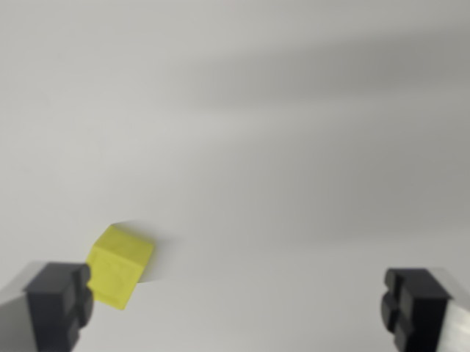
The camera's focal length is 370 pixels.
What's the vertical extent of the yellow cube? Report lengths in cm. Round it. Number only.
6
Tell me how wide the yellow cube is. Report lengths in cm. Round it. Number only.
5
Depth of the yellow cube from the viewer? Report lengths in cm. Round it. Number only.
37
